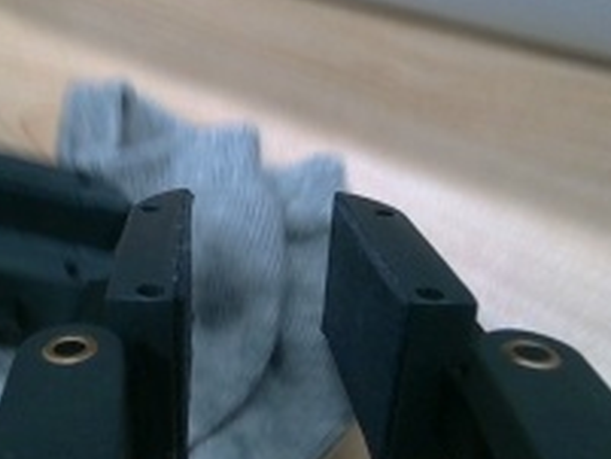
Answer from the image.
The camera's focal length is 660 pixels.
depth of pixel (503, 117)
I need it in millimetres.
162
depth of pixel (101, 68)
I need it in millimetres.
192
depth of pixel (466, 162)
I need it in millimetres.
156
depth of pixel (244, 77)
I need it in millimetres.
181
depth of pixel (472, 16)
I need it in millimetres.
171
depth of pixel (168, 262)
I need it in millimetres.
76
